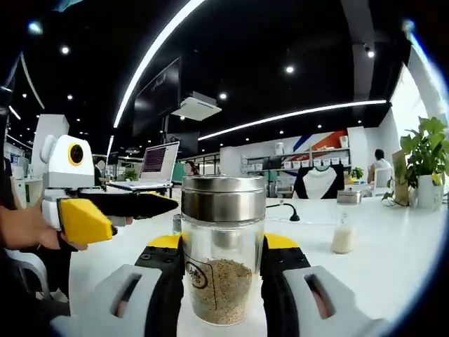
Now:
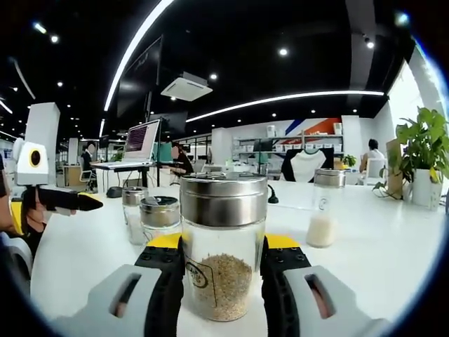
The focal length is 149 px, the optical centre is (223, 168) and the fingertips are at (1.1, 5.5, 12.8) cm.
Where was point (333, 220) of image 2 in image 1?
[352, 229]
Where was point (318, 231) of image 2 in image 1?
[341, 240]
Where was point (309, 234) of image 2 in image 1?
[333, 243]
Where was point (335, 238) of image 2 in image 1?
[354, 245]
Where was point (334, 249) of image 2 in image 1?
[352, 255]
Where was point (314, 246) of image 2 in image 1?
[337, 252]
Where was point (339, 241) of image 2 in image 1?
[355, 247]
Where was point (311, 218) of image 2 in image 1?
[335, 230]
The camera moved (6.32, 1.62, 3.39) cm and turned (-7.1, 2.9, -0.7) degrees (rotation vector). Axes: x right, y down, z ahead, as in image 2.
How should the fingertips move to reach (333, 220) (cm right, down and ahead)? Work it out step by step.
In image 1: (352, 229)
Lens distortion: too large to triangulate
Depth ≈ 16.3 cm
Right of the camera ≈ 16.2 cm
Down from the camera ≈ 7.6 cm
From the fingertips = (right, down, depth) − fingertips = (16.2, 7.6, 16.3) − (1.1, 5.5, 12.8) = (15.1, 2.1, 3.5) cm
Between the fingers? no
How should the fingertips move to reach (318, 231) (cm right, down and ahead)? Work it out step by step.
In image 1: (341, 240)
Lens distortion: too large to triangulate
Depth ≈ 17.6 cm
Right of the camera ≈ 14.4 cm
Down from the camera ≈ 9.5 cm
From the fingertips = (right, down, depth) − fingertips = (14.4, 9.5, 17.6) − (1.1, 5.5, 12.8) = (13.3, 4.0, 4.8) cm
Between the fingers? no
